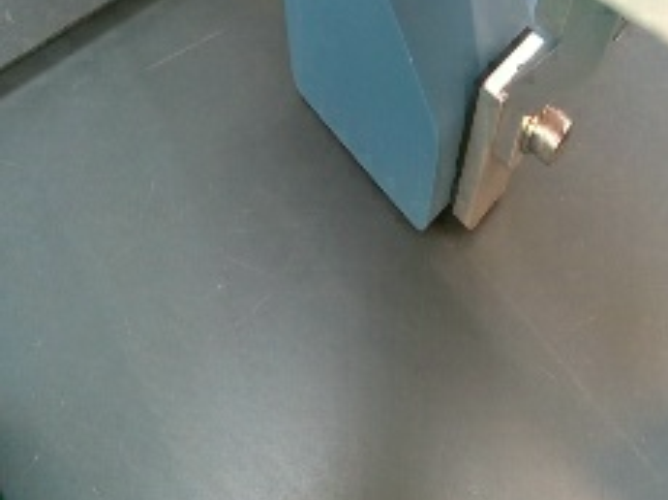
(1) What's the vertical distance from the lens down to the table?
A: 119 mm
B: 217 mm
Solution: A
